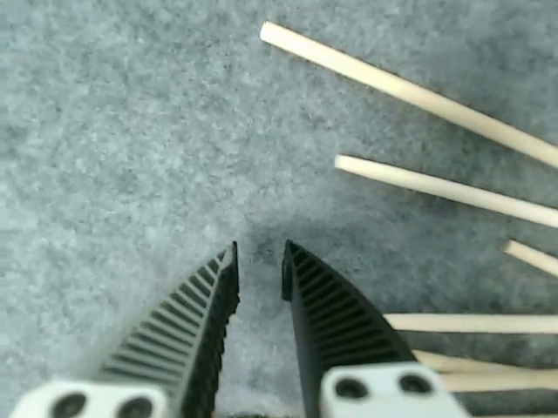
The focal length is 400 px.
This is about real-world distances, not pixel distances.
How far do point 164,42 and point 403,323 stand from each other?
11.1cm

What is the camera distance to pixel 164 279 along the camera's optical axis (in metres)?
0.13

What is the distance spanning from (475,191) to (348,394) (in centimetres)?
7.6

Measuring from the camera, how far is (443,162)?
0.392 ft

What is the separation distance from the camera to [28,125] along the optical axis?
0.12 metres

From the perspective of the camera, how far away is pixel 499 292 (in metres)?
0.12

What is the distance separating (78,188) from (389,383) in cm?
10.2

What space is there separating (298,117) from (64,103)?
7.0cm

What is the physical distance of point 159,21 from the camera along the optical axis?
0.379 feet

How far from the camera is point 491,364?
126 millimetres

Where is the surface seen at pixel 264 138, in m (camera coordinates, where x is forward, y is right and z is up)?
(0.119, -0.002, 0.020)

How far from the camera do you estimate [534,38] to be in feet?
0.37

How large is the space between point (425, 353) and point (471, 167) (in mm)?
60

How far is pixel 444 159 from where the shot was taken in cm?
11.9

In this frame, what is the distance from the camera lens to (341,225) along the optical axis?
0.12m

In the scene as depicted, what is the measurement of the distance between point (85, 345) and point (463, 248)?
124mm

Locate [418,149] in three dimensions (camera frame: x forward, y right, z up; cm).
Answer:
(11.9, 4.4, 1.7)

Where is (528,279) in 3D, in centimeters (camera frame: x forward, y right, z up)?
(12.4, 8.1, -2.3)
